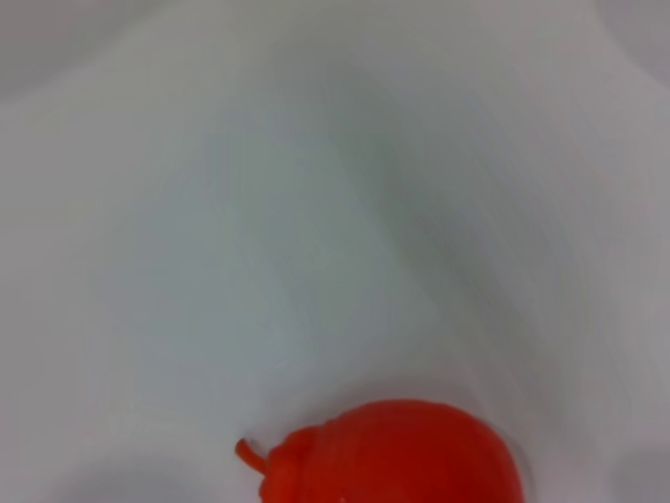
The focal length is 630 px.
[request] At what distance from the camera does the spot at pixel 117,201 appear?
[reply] 27.8 cm
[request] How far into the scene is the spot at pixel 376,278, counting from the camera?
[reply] 27.4 cm
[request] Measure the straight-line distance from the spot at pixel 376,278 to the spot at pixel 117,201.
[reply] 11.7 cm
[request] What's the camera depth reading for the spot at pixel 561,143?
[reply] 27.4 cm
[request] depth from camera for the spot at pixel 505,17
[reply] 28.1 cm
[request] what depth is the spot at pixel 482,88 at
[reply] 27.8 cm
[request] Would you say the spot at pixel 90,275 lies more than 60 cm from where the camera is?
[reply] nope
